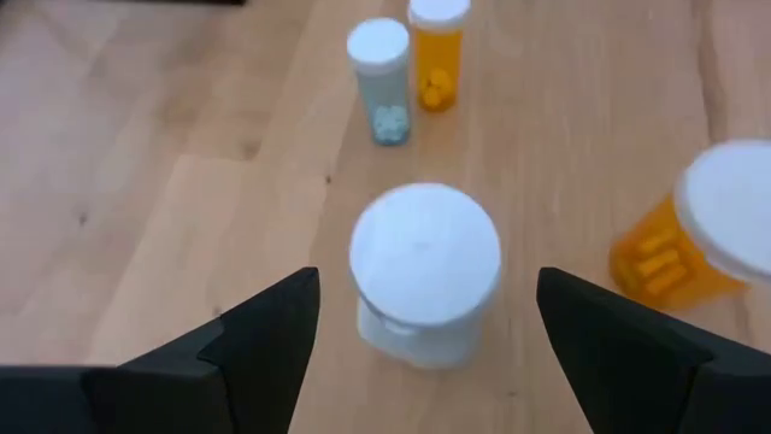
Input: Does the small pale blue bottle at (x=380, y=78) appear on the right-hand side relative to the gripper? Format: JSON
Output: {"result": false}
Input: Q: lateral offset of the small orange bottle at (x=439, y=48) from the end effector's fingertips. (Unit: cm) Format: JSON Use signs: + is left.
Output: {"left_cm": -1.3}
Input: move needed by the fingertips to reach the larger orange bottle at (x=687, y=246), gripper frame
(Unit: cm) Format: JSON Use signs: + is left and up and forward.
Output: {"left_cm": -8.4, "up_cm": 0.6, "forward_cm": 1.6}
Input: In gripper-forward terms, how far away is the small pale blue bottle at (x=380, y=78) from the tips in cm? Format: JSON
Output: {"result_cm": 7.7}
Input: How far do you have to raise or lower the gripper, in its own frame, to point straight at the white-capped bottle at (x=424, y=271) in cm? Format: JSON Count up as positive.
Output: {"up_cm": 1.2}
Input: What advance is still needed to bring the fingertips level with the small orange bottle at (x=439, y=48) in cm? Format: JSON
Output: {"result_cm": 9.6}
